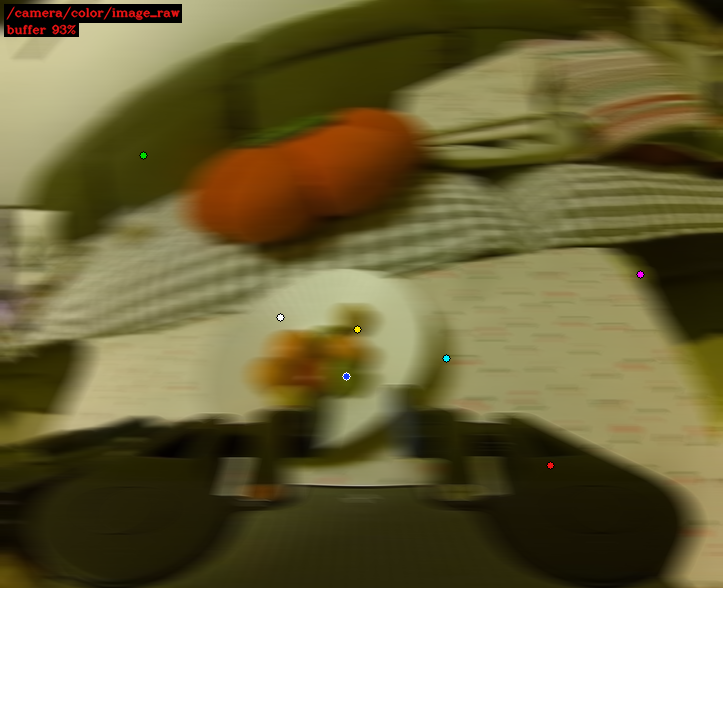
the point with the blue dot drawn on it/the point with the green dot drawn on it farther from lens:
the point with the green dot drawn on it
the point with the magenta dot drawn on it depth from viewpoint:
321 mm
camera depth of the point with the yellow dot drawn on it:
314 mm
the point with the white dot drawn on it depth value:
352 mm
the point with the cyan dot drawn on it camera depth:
293 mm
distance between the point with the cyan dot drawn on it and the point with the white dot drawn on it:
175 mm
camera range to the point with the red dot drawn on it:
60 mm
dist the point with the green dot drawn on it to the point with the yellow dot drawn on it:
959 mm
